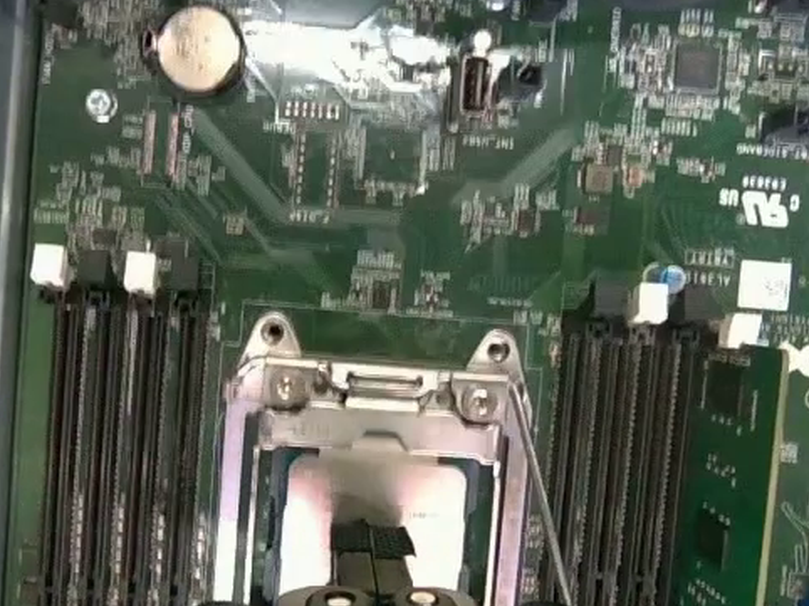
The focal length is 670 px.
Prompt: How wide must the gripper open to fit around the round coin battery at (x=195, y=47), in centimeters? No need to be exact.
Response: 2

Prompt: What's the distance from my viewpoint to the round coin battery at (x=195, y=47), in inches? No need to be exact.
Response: 6

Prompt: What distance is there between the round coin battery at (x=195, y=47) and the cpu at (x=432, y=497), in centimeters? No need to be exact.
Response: 12

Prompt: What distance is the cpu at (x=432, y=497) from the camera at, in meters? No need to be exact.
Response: 0.16

